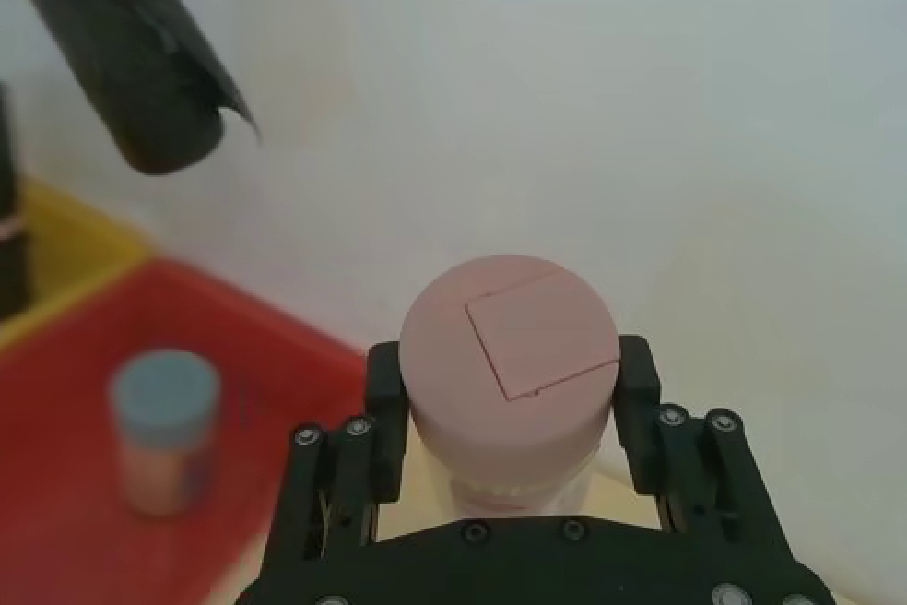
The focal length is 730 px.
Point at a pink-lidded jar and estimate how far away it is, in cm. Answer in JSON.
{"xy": [509, 342], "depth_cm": 16.2}
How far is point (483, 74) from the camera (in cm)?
34.2
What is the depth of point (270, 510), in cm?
39.5
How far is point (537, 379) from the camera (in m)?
0.157
